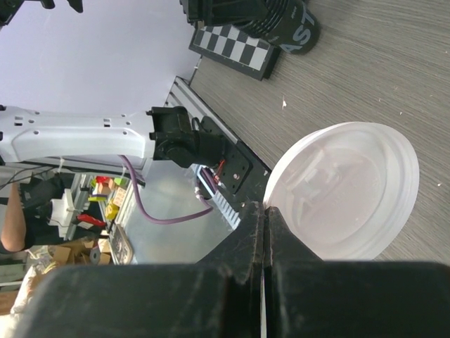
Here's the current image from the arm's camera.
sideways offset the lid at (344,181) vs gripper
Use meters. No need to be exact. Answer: 0.04 meters right
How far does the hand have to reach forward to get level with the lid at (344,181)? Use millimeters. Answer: around 17 millimeters
